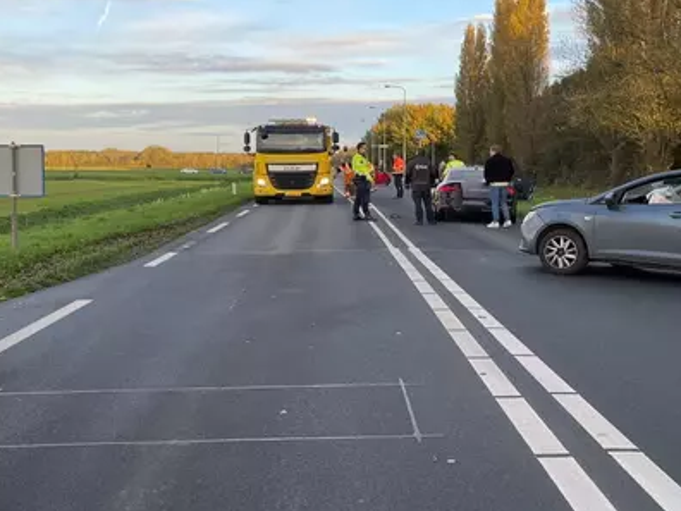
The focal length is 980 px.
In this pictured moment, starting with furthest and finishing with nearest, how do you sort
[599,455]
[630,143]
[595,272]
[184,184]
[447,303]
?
[184,184], [630,143], [595,272], [447,303], [599,455]

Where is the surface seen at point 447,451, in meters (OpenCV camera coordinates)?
(0.56, 1.01, 5.08)

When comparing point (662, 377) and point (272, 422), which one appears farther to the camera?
point (662, 377)

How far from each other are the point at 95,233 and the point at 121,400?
50.7ft

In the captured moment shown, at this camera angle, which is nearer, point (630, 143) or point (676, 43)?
point (676, 43)

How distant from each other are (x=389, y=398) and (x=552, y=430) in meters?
1.19

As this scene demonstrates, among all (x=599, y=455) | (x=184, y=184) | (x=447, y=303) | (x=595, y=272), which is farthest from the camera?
(x=184, y=184)

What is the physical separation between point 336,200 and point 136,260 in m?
25.1

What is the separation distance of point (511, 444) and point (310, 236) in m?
15.4

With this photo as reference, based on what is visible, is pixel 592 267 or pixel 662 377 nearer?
pixel 662 377

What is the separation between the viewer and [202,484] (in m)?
4.64

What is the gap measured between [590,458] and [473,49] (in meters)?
66.4

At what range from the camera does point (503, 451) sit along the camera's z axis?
199 inches

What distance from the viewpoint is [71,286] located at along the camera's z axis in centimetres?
1238

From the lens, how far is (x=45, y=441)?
5399mm

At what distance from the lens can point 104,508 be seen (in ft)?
14.3

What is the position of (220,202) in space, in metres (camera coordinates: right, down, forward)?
(-4.52, -2.03, 37.30)

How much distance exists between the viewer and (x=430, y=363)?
726 centimetres

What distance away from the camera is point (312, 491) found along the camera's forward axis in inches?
178

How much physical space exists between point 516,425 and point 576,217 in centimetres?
745

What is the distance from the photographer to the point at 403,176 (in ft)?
123

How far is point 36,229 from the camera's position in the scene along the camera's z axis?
25080 millimetres

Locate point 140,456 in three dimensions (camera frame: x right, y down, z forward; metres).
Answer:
(-1.02, 1.02, 5.09)
